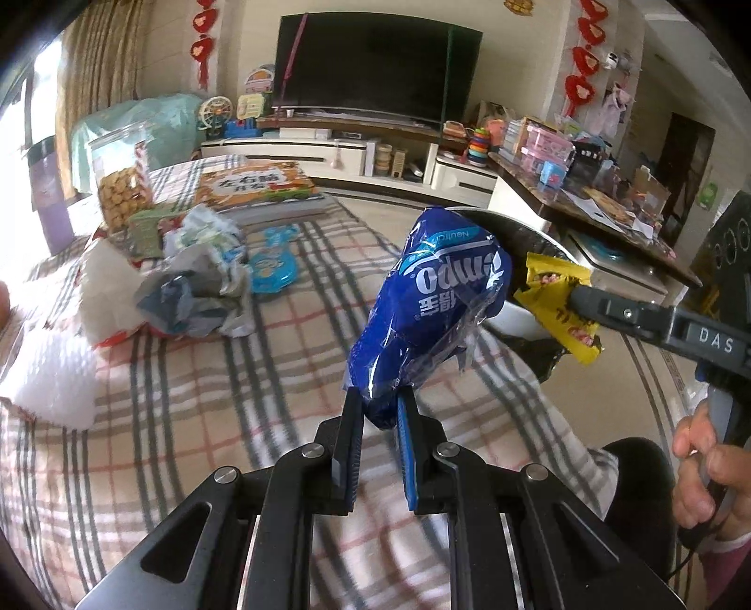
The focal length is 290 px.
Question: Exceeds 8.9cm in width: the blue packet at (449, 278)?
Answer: nope

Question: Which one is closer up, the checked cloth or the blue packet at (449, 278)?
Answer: It looks like the blue packet is nearer.

